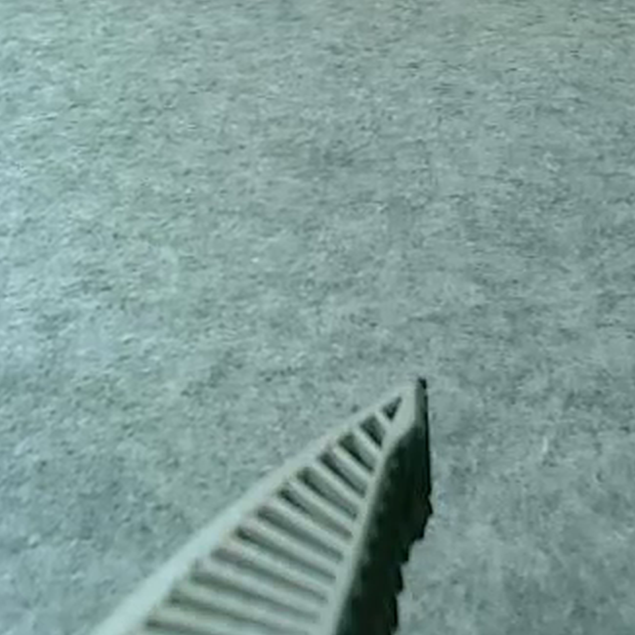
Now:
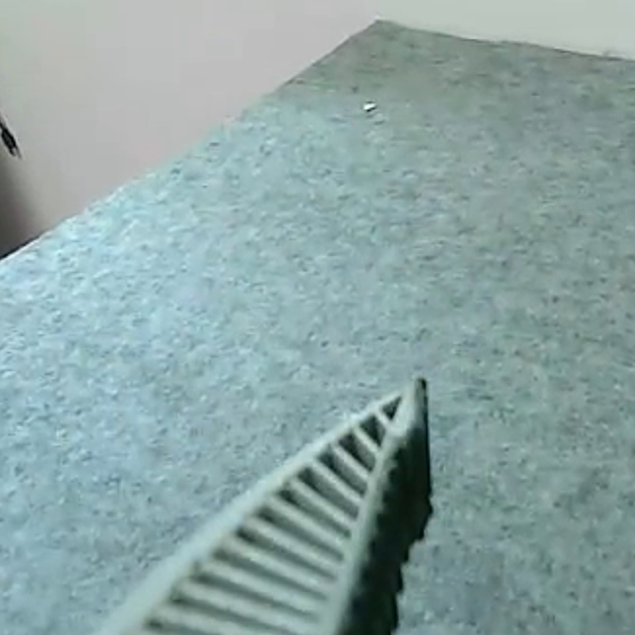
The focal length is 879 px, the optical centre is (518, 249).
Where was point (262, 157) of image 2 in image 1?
out of view
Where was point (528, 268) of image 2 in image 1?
[156, 140]
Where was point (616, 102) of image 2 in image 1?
out of view
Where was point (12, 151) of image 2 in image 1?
out of view
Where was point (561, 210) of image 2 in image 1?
[195, 74]
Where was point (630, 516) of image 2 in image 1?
[266, 393]
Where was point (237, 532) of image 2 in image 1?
on the gripper
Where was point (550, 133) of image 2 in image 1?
out of view
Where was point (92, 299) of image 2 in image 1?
out of view
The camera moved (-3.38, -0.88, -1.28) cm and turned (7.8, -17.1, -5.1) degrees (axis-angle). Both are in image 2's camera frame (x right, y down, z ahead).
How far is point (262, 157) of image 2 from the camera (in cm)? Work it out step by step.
In image 1: out of view, so can't triangulate
Estimated depth ~ 47.3 cm
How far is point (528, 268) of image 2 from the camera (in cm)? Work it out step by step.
In image 1: (156, 140)
Lens distortion: small
Corrected for the turn = (156, 140) rotated by (-7.8, 17.1, 5.1) degrees = (443, 246)
Disparity in x = 443 - 528 = -85 px
Pixels from centre = 443 - 518 = -75 px
Depth = (focal length * move right - pixels from centre * move ahead) / disparity = (879 * (-3.38) - (-75) * (-1.28)) / (-85) = (-2971.02 - 96) / (-85) = -3067.02 / (-85) = 36.1 cm
